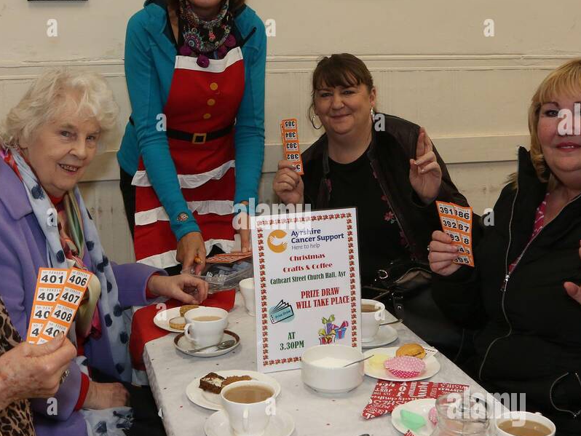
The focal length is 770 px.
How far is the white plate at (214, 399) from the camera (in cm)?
168.1
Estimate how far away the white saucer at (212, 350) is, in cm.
199.2
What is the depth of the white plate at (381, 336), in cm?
201.6
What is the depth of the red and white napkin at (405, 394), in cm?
166.7
